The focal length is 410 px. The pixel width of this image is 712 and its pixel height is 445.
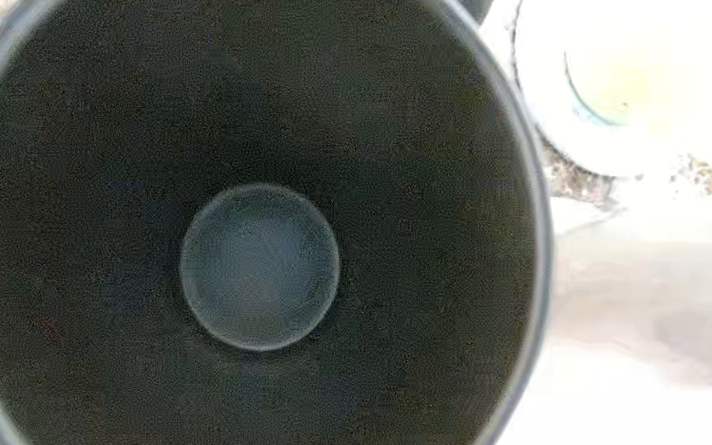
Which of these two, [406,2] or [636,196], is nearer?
[406,2]

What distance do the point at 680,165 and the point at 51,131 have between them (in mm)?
272

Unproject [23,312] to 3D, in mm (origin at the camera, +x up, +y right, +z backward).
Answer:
(-13, -52, -59)

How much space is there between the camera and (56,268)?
0.070 m

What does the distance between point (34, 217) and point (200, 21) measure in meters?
0.040

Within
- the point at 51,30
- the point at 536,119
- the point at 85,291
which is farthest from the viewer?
the point at 536,119

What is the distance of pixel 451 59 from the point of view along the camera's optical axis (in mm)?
71

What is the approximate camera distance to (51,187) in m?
0.067

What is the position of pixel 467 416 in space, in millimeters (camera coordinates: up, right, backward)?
(-31, 19, -69)

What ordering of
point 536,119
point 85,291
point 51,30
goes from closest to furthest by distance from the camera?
point 51,30 < point 85,291 < point 536,119

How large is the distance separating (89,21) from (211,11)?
1.9cm

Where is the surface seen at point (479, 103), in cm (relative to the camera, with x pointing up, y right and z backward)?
(1.8, 2.0, -7.3)

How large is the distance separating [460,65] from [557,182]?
15.7 centimetres

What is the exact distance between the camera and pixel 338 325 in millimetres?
132

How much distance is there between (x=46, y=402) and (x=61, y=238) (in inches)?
1.09

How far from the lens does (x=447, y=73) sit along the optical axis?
0.074 metres

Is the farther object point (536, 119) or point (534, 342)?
point (536, 119)

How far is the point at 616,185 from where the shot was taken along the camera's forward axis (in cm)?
21.5

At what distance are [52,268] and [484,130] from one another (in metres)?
0.079

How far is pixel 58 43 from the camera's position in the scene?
0.185 ft

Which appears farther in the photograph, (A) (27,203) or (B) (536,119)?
(B) (536,119)

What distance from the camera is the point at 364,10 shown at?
7.2cm

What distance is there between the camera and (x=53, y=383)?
0.059 m
